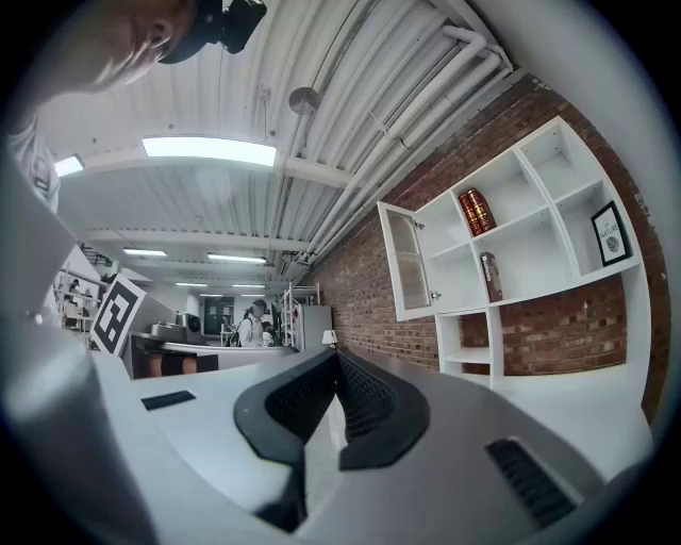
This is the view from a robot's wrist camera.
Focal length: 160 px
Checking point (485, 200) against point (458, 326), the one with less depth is point (485, 200).
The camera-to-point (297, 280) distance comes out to 16 ft.
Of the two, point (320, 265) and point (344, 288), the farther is point (320, 265).
